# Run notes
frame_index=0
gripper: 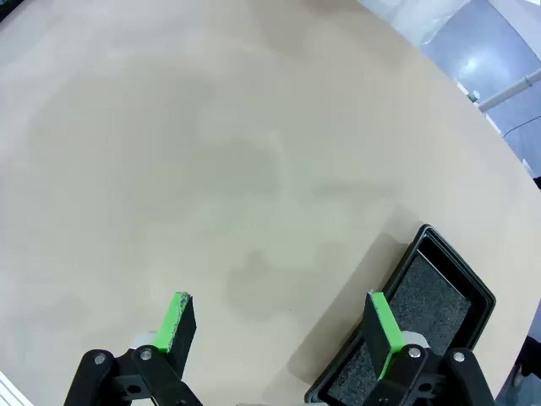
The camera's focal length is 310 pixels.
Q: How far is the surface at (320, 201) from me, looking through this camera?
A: approximately 0.265 metres
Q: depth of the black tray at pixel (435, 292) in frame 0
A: approximately 0.259 metres
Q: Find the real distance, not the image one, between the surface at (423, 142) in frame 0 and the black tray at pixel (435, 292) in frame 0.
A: approximately 0.157 metres
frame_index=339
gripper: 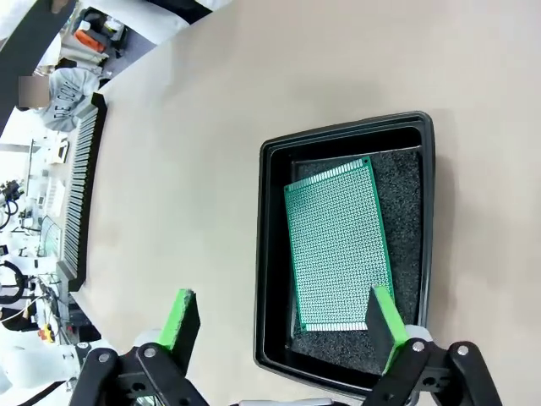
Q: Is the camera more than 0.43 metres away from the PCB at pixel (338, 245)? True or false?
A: false
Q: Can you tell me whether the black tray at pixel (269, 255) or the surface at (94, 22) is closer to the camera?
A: the black tray at pixel (269, 255)
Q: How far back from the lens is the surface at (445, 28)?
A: approximately 0.177 metres
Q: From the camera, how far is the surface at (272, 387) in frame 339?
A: approximately 0.254 metres
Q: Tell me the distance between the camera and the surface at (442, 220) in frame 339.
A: approximately 0.179 metres
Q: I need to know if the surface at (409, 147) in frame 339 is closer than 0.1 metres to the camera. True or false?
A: false
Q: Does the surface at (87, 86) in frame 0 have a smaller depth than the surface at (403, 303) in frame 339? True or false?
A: false
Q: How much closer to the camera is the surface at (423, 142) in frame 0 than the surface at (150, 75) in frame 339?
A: 0.193 metres
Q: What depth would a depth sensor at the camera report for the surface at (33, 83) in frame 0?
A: approximately 0.233 metres
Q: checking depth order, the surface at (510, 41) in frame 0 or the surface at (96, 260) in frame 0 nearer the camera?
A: the surface at (96, 260) in frame 0
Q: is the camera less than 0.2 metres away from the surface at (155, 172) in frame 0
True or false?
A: false
